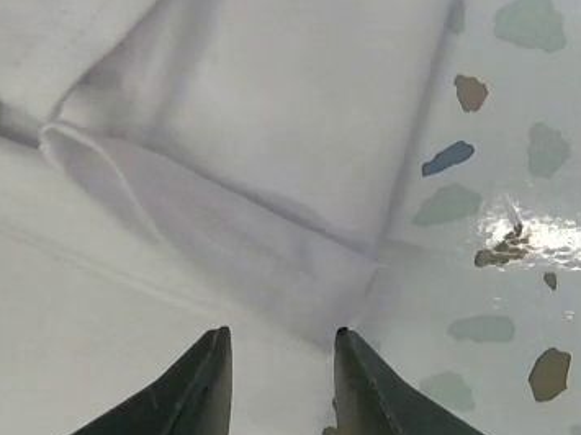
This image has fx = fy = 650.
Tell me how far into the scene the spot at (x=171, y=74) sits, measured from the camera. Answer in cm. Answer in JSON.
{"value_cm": 20.1}
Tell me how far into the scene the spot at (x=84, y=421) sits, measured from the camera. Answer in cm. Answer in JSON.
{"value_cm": 24.5}
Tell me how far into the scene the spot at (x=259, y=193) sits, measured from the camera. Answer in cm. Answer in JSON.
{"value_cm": 20.8}
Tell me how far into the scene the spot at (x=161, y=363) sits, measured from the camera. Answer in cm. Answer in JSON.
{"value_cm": 23.4}
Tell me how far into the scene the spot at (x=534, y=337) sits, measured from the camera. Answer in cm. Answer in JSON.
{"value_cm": 20.4}
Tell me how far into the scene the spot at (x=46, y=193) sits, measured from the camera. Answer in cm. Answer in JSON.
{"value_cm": 20.9}
